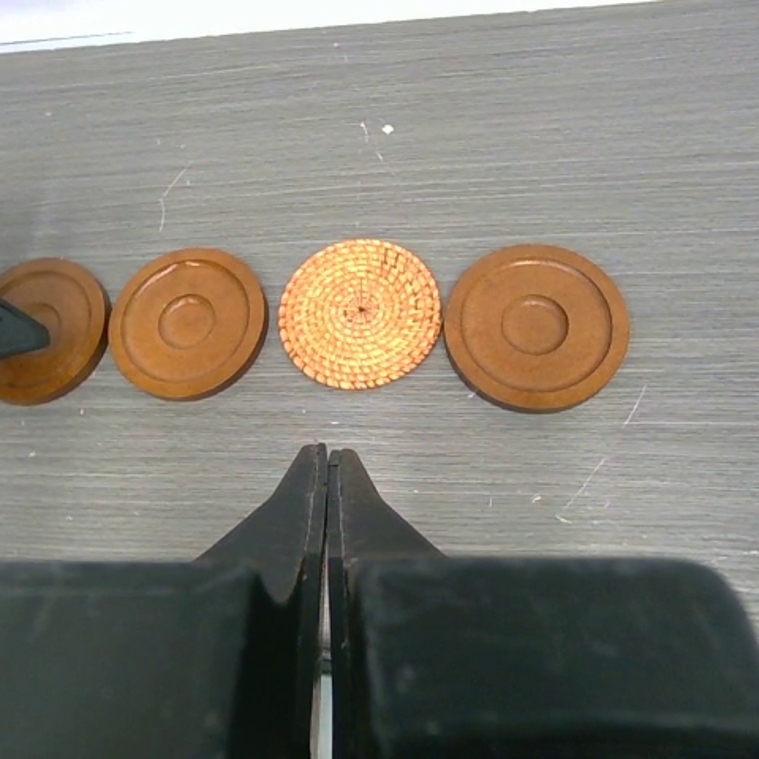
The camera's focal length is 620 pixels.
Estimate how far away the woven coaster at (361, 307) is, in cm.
40.3
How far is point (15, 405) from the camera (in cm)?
42.5
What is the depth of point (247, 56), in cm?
49.8
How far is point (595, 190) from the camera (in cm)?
41.2
